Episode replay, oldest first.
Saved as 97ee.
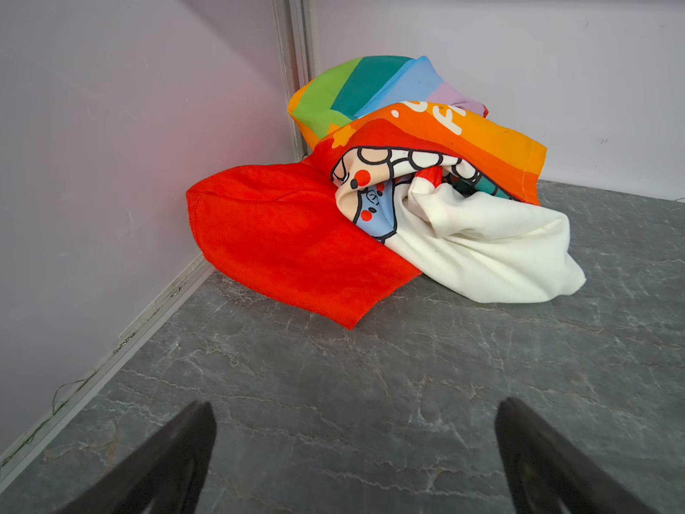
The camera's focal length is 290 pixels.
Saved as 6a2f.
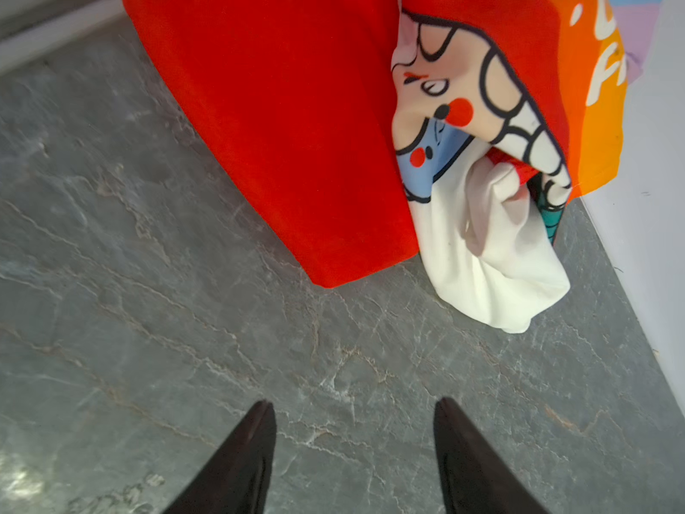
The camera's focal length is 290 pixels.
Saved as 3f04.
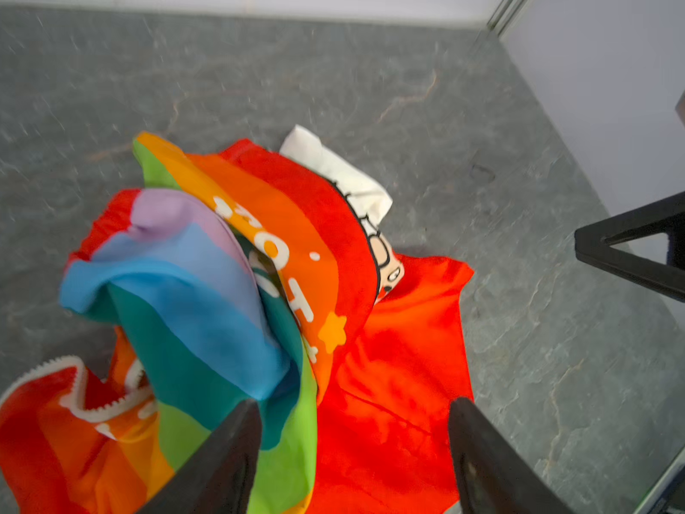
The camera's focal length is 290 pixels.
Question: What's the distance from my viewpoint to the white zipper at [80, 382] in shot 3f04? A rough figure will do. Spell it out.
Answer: seven inches

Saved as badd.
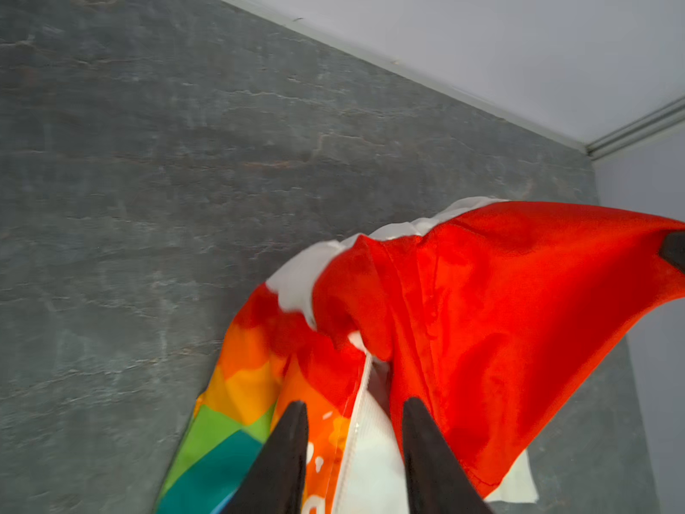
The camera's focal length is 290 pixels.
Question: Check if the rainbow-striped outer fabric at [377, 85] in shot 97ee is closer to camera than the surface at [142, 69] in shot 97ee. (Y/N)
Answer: N

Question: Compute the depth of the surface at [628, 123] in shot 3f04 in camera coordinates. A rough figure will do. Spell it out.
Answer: eighteen inches

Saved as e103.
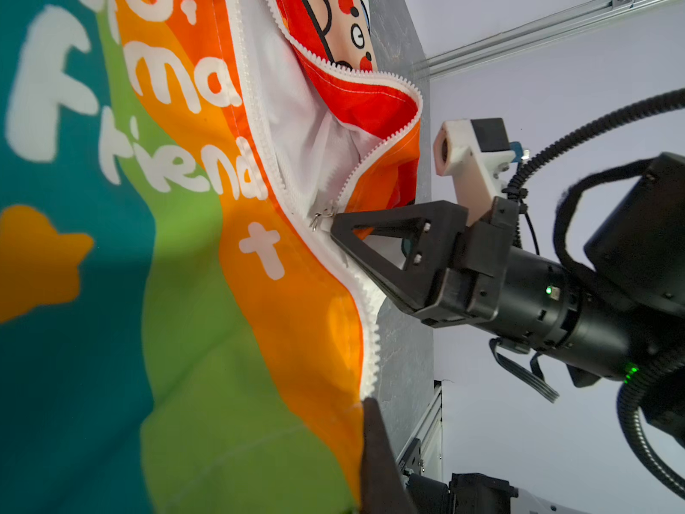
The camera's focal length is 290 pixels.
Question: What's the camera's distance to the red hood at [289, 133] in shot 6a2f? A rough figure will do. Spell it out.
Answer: six inches

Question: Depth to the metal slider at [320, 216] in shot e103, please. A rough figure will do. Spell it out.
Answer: eight inches

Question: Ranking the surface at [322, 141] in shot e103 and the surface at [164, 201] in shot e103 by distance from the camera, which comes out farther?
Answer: the surface at [322, 141] in shot e103

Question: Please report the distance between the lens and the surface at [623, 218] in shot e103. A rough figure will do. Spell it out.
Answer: six inches

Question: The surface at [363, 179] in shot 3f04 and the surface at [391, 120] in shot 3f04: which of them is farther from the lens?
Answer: the surface at [391, 120] in shot 3f04

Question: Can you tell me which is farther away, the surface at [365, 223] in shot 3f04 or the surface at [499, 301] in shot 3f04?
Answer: the surface at [499, 301] in shot 3f04

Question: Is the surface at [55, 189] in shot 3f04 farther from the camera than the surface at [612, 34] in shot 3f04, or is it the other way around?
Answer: the surface at [612, 34] in shot 3f04

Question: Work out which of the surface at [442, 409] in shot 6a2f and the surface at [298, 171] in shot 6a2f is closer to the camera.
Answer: the surface at [442, 409] in shot 6a2f

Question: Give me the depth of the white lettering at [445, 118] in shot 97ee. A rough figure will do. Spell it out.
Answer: eleven inches

